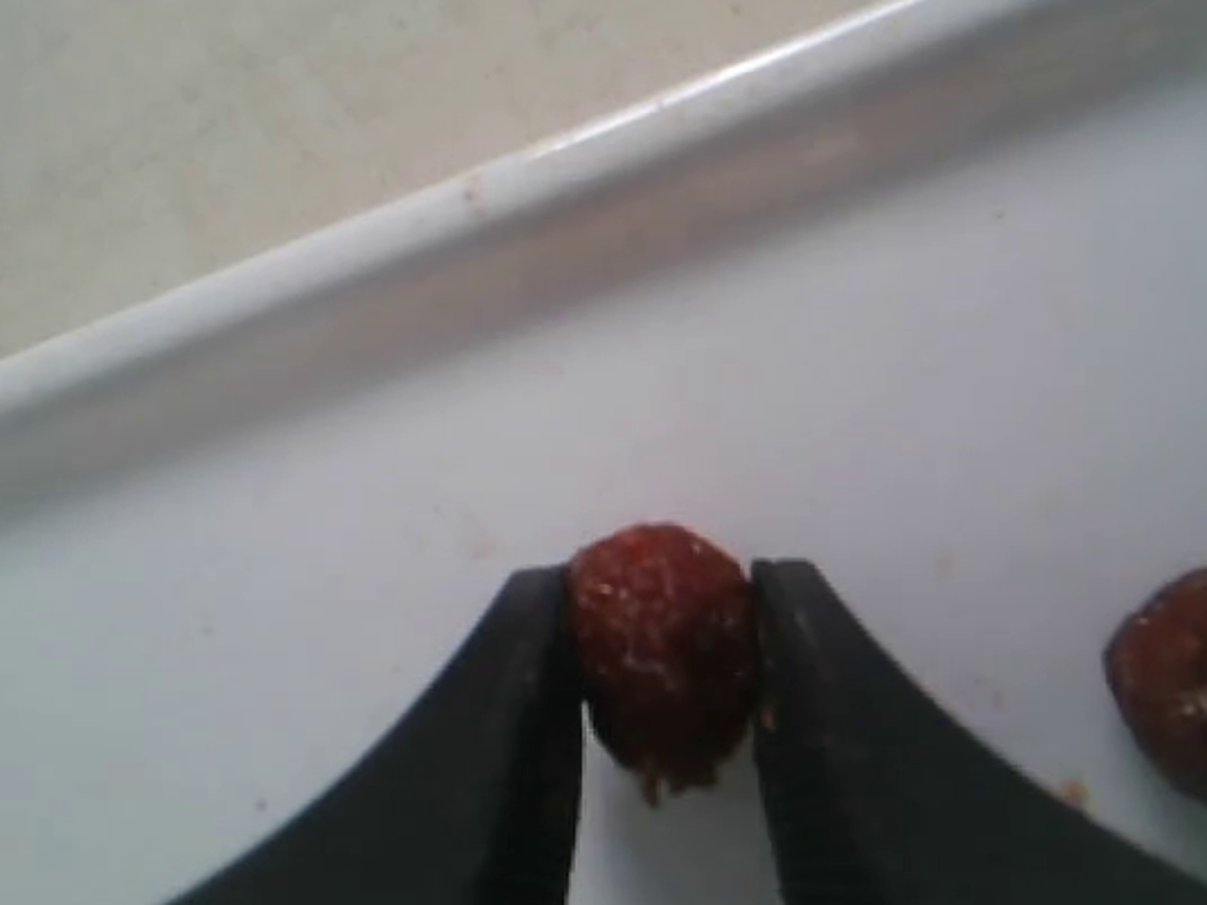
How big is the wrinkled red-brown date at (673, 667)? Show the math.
Physical size ≈ 2.5 cm
Endpoints: (642, 527), (699, 784)
Size in pixels = sqrt((699 - 642)^2 + (784 - 527)^2) = 263 px
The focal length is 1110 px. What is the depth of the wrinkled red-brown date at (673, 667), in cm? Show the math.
Depth = focal length * physical size / size in pixels = 1110 * 2.5 / 263 = 10.6 cm
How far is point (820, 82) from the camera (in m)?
0.123
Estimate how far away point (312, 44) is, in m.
0.142
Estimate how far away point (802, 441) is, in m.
0.131
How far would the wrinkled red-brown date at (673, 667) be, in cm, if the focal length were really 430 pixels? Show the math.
Depth = focal length * physical size / size in pixels = 430 * 2.5 / 263 = 4.1 cm
